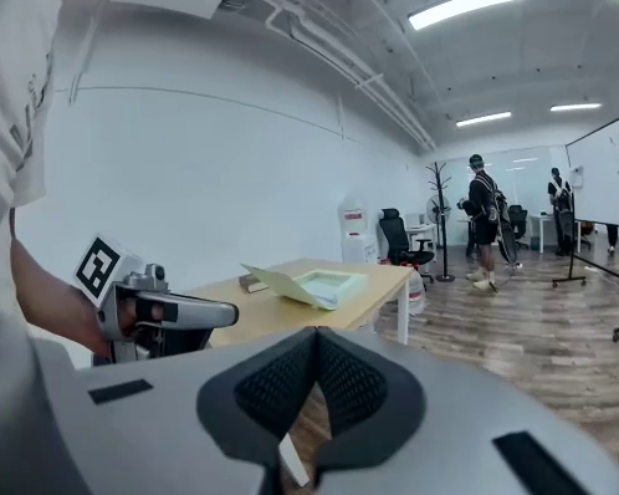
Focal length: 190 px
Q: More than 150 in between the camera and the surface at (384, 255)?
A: Nope.
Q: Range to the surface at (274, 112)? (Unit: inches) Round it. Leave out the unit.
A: 59
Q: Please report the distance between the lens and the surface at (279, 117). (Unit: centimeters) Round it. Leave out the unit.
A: 153
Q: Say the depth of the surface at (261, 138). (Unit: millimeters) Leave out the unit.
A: 1427
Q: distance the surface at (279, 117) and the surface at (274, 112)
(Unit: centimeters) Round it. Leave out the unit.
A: 7
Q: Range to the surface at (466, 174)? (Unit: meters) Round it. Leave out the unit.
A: 3.62
